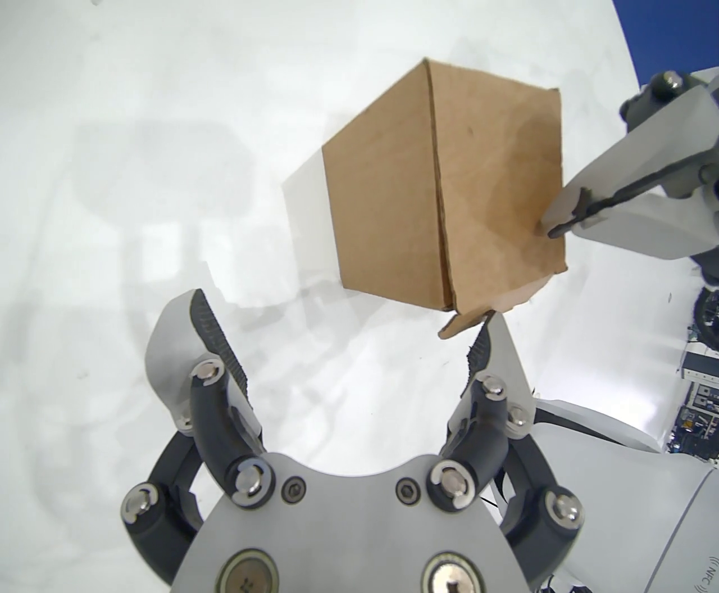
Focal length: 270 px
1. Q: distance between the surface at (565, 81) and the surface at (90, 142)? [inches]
14.6 in
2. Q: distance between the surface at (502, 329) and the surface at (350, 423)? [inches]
5.0 in
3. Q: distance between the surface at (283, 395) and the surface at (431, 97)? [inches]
6.1 in
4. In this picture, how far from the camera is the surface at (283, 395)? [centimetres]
15.9 cm
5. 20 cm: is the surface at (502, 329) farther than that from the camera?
no
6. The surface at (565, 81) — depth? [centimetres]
23.5 cm
